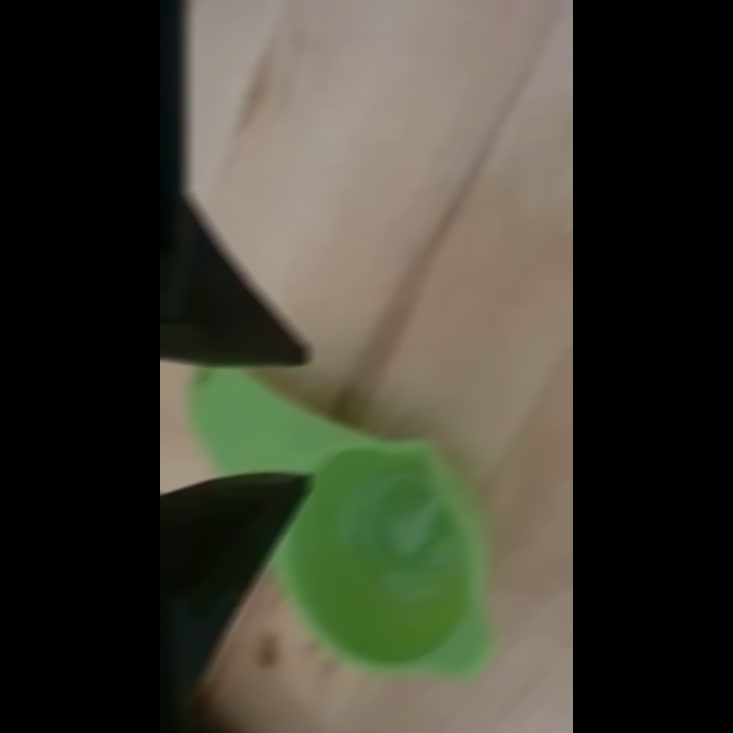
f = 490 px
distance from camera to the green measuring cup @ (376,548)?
6.0 inches
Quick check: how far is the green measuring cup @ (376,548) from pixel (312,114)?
5.7 inches
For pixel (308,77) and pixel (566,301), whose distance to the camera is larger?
pixel (308,77)
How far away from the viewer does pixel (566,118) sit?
5.2 inches
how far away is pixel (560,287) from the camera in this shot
5.3 inches
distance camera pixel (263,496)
3.5 inches
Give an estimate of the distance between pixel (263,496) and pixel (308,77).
5.7 inches
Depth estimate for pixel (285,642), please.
7.1 inches
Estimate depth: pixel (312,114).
6.6 inches
